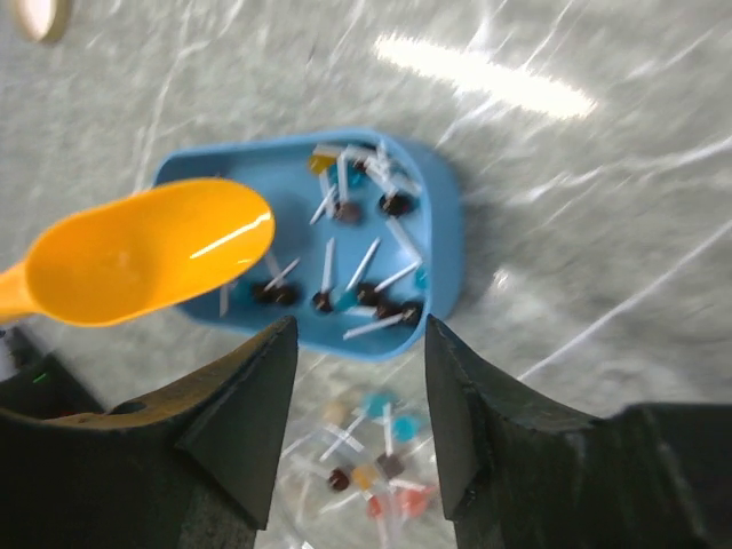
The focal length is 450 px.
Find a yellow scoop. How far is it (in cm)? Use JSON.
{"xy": [128, 257], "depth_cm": 23.4}
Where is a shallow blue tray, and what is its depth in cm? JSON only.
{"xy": [270, 166], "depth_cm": 26.3}
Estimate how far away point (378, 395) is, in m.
0.26
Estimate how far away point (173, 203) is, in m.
0.23
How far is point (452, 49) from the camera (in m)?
0.20
